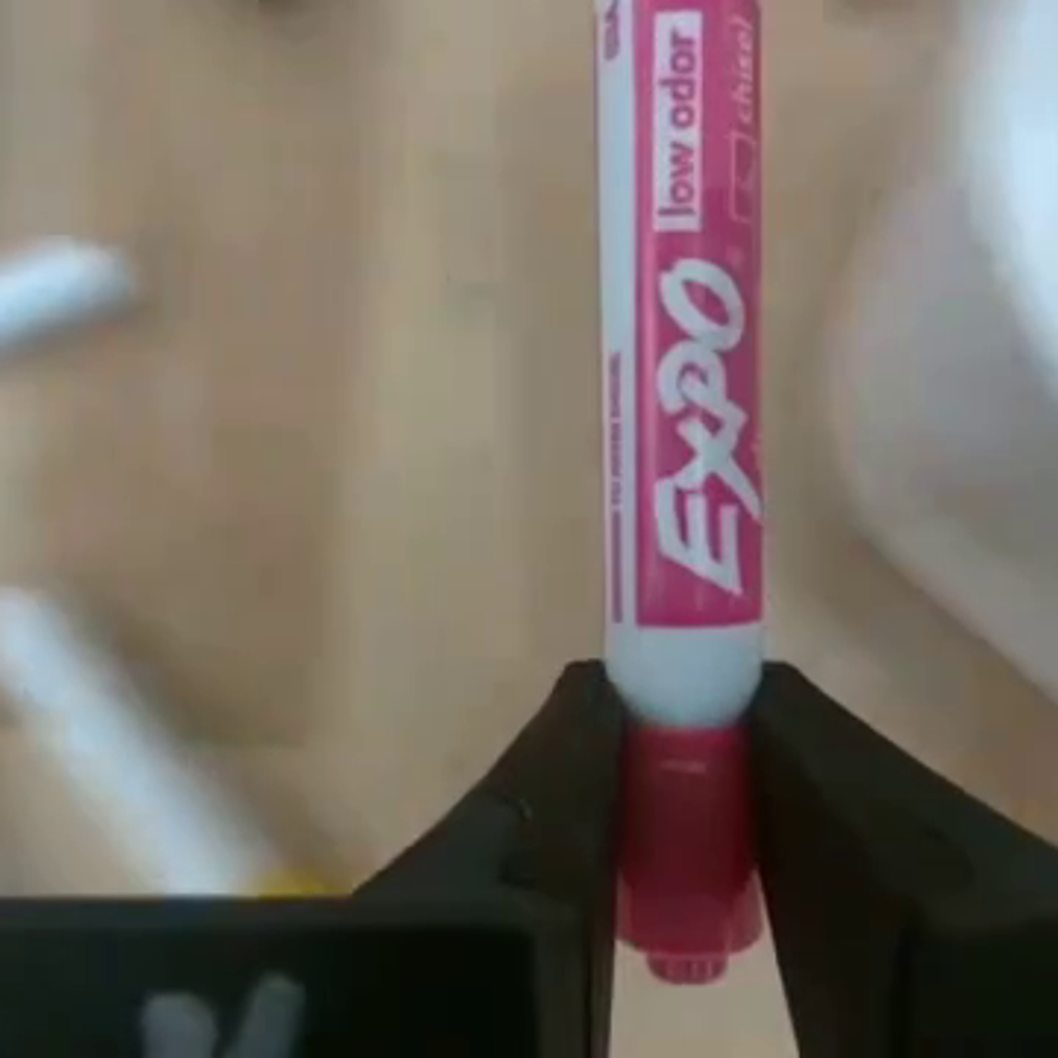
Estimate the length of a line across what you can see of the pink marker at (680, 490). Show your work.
Real size: about 1.5 cm
Edge pixels: (606, 491), (759, 490)
Size in the image = sqrt((759 - 606)^2 + (491 - 490)^2) = 153 px
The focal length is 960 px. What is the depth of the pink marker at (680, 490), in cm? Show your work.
Depth = focal length * real size / size in the image = 960 * 1.5 / 153 = 9.4 cm
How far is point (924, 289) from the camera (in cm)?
13.4
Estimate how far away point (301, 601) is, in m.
0.129
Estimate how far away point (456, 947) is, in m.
0.036
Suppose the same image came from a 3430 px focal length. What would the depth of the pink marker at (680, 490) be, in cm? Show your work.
Depth = focal length * real size / size in the image = 3430 * 1.5 / 153 = 33.6 cm
